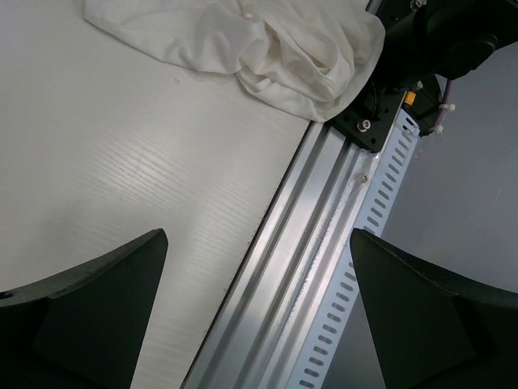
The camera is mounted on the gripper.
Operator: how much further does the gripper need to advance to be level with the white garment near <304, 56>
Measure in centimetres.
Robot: 18.6 centimetres.
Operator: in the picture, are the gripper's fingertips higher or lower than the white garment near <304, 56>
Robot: Lower.
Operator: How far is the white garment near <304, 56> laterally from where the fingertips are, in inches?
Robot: Right by 1.5 inches.
